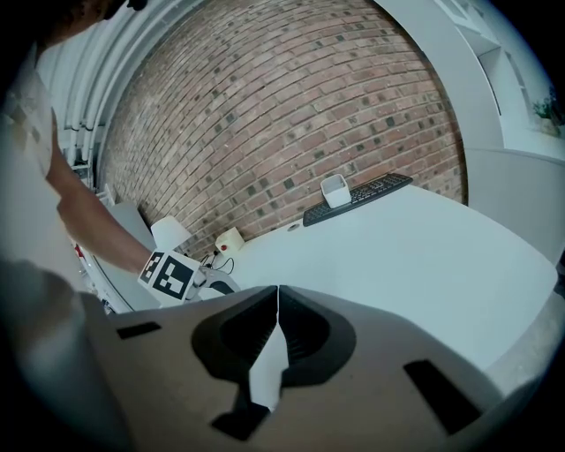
Between pixel (x=188, y=228) and pixel (x=244, y=209), the lens is nearest to pixel (x=244, y=209).
Pixel (x=312, y=283) sits 25 cm from the camera.
The scene depth at pixel (x=233, y=303) is 7 cm.
The Euclidean distance from pixel (x=248, y=202) to pixel (x=240, y=219) measures 11 cm.
For pixel (x=299, y=272) versus pixel (x=240, y=219), closer to the camera is pixel (x=299, y=272).
The distance between the camera and pixel (x=248, y=202) comes out to 67 cm.
